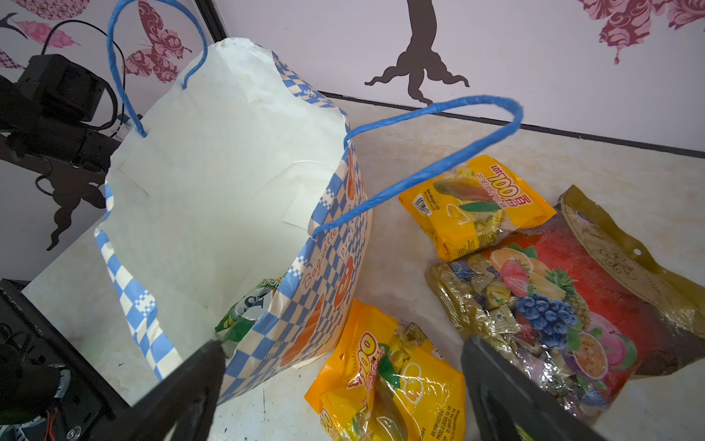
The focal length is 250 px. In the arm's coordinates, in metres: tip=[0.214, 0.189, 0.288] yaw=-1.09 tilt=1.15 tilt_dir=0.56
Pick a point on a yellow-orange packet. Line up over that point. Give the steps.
Yellow-orange packet: pixel (469, 213)
Going straight down, the gripper lands at: (371, 393)
Gap right in the image ≈ 0.153 m
Gap up in the image ≈ 0.191 m
Image right, in the arm's axes = (cos(yaw), sin(yaw)) = (cos(-1.09), sin(-1.09)) = (0.462, -0.887)
Image up, in the arm's axes = (-sin(yaw), cos(yaw)) = (0.887, 0.462)
Move = gap right × image right + gap up × image up = 0.153 × (0.462, -0.887) + 0.191 × (0.887, 0.462) = (0.240, -0.047) m
Target = tip + move = (0.214, 0.189) + (0.240, -0.047) = (0.454, 0.142) m
Distance to move = √(0.240² + (-0.047)²) = 0.245 m
Lined up already (within 0.02 m)? 0.245 ≥ 0.02, so no
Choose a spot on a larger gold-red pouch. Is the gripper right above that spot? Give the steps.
Larger gold-red pouch: pixel (572, 286)
Going straight down, the gripper lands at: (371, 393)
Gap right in the image ≈ 0.244 m
Gap up in the image ≈ 0.095 m
Image right, in the arm's axes = (cos(yaw), sin(yaw)) = (cos(-1.09), sin(-1.09)) = (0.462, -0.887)
Image up, in the arm's axes = (-sin(yaw), cos(yaw)) = (0.887, 0.462)
Move = gap right × image right + gap up × image up = 0.244 × (0.462, -0.887) + 0.095 × (0.887, 0.462) = (0.197, -0.173) m
Target = tip + move = (0.214, 0.189) + (0.197, -0.173) = (0.411, 0.016) m
Distance to move = √(0.197² + (-0.173)²) = 0.262 m
Lined up (within 0.02 m)? 0.262 ≥ 0.02, so no
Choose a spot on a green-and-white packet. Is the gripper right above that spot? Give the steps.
Green-and-white packet: pixel (248, 309)
Going straight down, the gripper lands at: (371, 393)
Gap right in the image ≈ -0.138 m
Gap up in the image ≈ 0.077 m
Image right, in the arm's axes = (cos(yaw), sin(yaw)) = (cos(-1.09), sin(-1.09)) = (0.462, -0.887)
Image up, in the arm's axes = (-sin(yaw), cos(yaw)) = (0.887, 0.462)
Move = gap right × image right + gap up × image up = -0.138 × (0.462, -0.887) + 0.077 × (0.887, 0.462) = (0.005, 0.158) m
Target = tip + move = (0.214, 0.189) + (0.005, 0.158) = (0.219, 0.347) m
Distance to move = √(0.005² + 0.158²) = 0.158 m
Lined up (within 0.02 m)? 0.158 ≥ 0.02, so no
